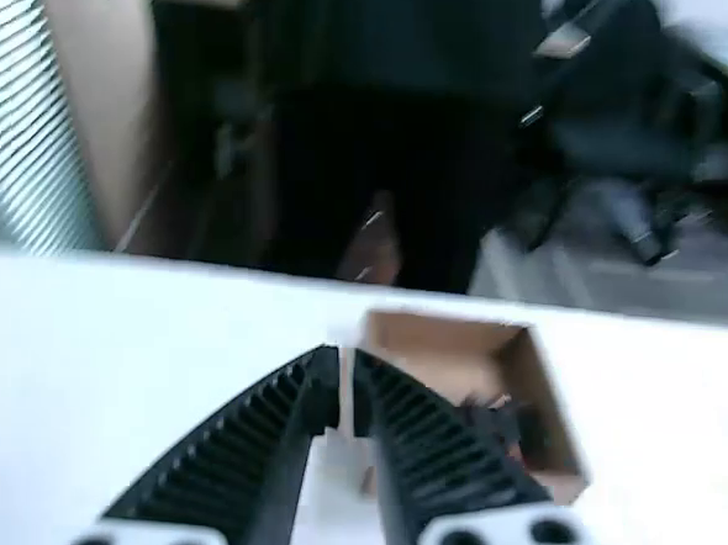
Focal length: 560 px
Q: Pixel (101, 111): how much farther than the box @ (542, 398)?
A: Approximately 25.9 inches.
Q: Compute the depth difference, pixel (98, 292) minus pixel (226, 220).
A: Approximately -44.5 inches.
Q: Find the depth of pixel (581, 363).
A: Approximately 19.7 inches.
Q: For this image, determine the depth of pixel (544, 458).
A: Approximately 16.3 inches.
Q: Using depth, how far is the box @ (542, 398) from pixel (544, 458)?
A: Approximately 1.8 inches.
